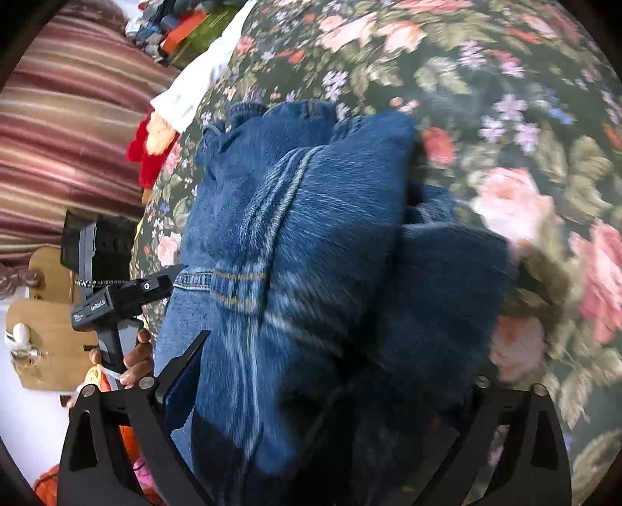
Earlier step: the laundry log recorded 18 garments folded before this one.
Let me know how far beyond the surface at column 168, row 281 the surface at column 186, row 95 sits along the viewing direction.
approximately 233 millimetres
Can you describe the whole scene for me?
A bundle of blue denim lies on a dark green floral cover, with black gripper jaws at the bottom of the view. On the left, a hand holds another black device, and there are striped curtains and a wooden piece of furniture behind it. A white cloth and something red and fluffy sit near the edge of the cover.
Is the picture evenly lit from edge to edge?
No, the middle is well lit but the corners are dark and the bottom is shadowed.
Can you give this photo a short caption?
A gripper reaches over bundled blue denim on a flowery bedspread.
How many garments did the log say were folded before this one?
18 garments
